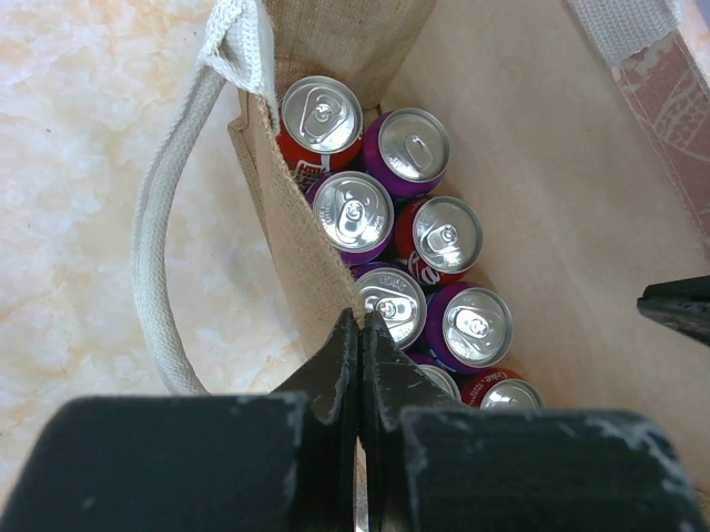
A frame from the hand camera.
To get the beverage seen at 437,232 sharp after focusing on the pale strap handle seen at 237,49, would the focus have to move farther out? Answer: yes
Would an on-camera flash light the pale strap handle seen at 237,49 less strongly than the beverage seen at 437,232? Answer: no
To swap the places of the beverage seen at 437,232 and the pale strap handle seen at 237,49, which way in the image must the beverage seen at 437,232 move, right or left? Answer: left
